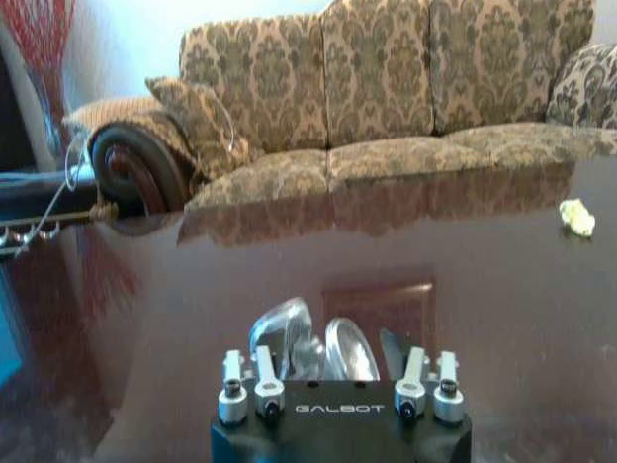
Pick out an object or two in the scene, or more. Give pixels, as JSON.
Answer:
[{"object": "silvery wrapper", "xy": [309, 346]}]

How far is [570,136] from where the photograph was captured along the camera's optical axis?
1.091 metres

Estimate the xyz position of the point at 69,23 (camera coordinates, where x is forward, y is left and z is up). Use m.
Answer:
(1.869, 1.375, 0.898)

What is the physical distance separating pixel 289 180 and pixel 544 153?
33.54 inches

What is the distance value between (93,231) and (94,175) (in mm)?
689

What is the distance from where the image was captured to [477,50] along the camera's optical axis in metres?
1.509

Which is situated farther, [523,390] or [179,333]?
[179,333]

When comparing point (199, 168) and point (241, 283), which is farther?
point (199, 168)

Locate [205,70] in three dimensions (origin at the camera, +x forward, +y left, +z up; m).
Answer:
(1.616, 0.516, 0.601)

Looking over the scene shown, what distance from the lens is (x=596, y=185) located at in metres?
0.554

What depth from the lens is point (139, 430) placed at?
0.236 metres

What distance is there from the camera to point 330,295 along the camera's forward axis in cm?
36.4

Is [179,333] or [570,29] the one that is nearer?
[179,333]

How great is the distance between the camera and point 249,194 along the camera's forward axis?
3.668 feet

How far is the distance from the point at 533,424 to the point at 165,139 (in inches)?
47.74

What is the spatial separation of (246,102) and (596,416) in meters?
1.604

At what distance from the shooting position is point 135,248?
585 mm

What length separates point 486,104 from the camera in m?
1.516
